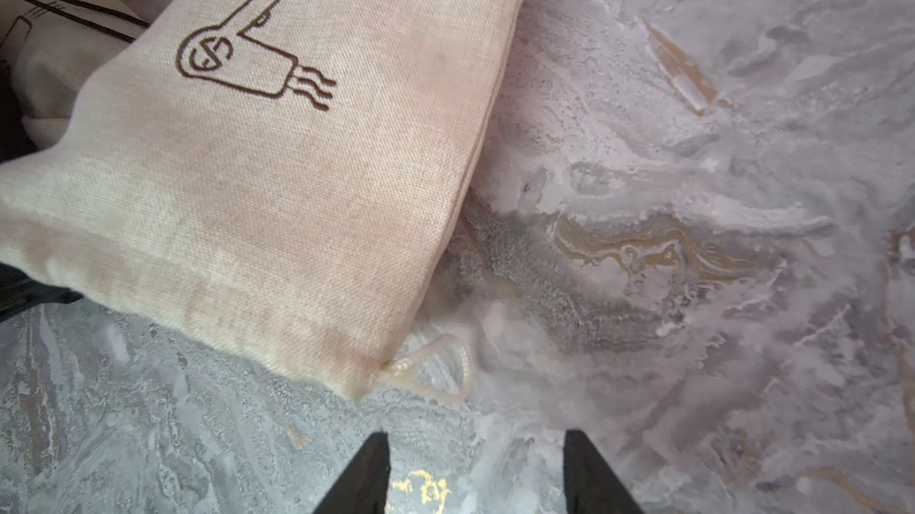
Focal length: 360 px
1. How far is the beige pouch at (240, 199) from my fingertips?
The Euclidean distance from the gripper fingertips to the beige pouch at (240, 199) is 12.0 cm.
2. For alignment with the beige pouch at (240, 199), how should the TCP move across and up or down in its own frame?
The in-plane displacement from the gripper axis to the beige pouch at (240, 199) amounts to 8.9 cm left and 4.2 cm up.
